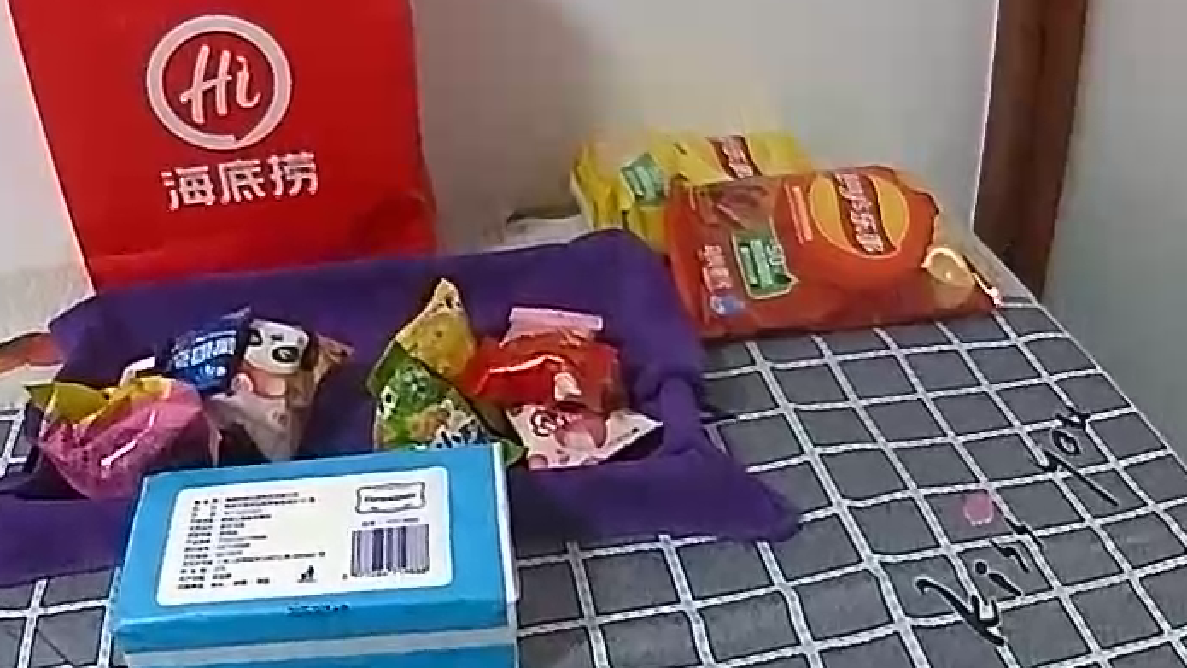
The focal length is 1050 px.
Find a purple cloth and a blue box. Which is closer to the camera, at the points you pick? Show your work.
Purple cloth: at (29, 527), depth ≈ 47.0 cm
Blue box: at (344, 573), depth ≈ 39.2 cm
Compare the depths: 39.2 < 47.0
Closer: blue box
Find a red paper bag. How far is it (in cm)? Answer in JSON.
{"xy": [210, 26], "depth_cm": 54.2}
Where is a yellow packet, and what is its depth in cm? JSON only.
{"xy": [619, 180], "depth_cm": 65.6}
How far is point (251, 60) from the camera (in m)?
0.558
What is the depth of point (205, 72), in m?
0.559
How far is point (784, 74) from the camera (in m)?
0.726
